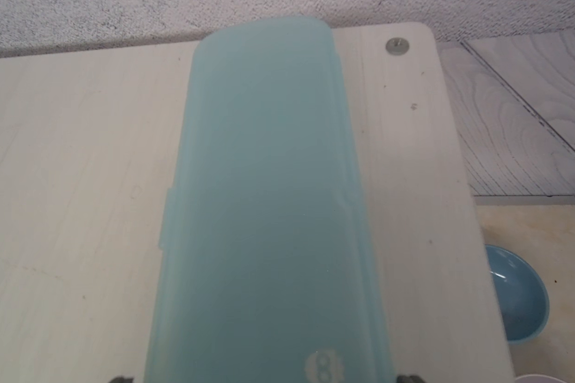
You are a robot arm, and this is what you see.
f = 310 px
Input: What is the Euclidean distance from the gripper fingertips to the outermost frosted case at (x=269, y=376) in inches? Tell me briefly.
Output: roughly 0.3 in
